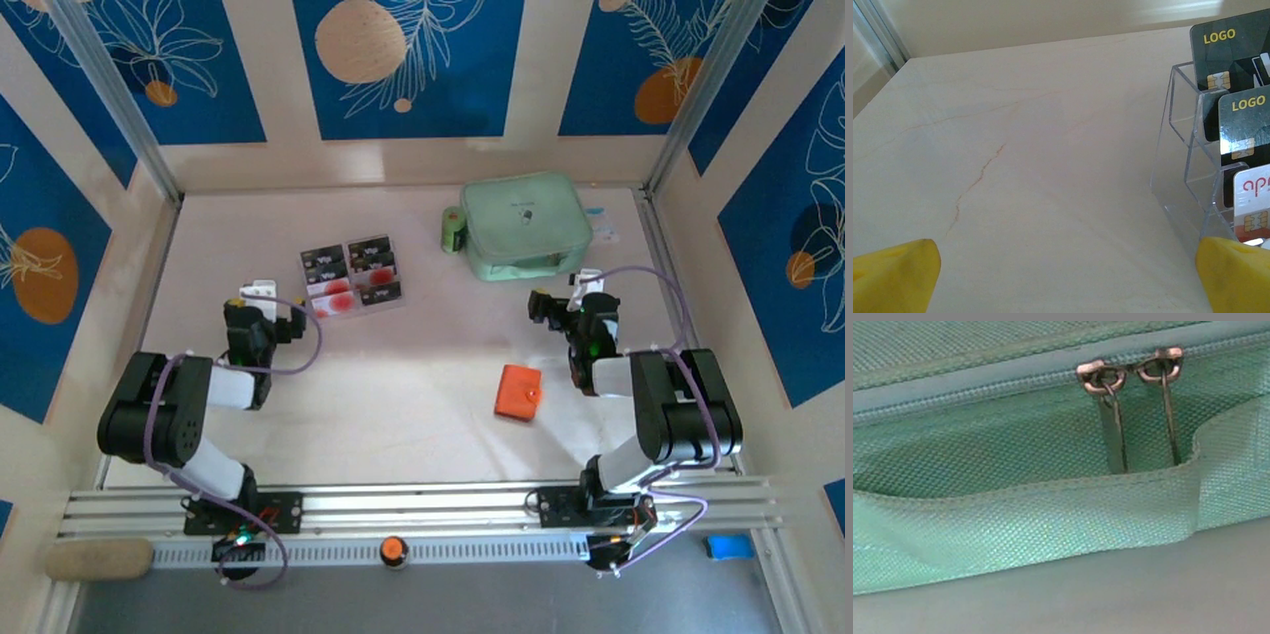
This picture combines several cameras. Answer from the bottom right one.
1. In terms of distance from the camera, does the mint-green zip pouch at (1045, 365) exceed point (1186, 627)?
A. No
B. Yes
A.
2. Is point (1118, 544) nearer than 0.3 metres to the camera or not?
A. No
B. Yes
B.
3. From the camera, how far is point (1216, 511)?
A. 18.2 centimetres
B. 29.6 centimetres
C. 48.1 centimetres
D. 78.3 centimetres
A.
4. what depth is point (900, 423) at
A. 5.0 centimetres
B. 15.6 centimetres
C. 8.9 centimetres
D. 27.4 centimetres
B.
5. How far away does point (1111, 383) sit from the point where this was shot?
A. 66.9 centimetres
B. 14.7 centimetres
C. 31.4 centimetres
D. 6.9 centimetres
B.
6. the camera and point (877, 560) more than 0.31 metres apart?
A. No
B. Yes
A.
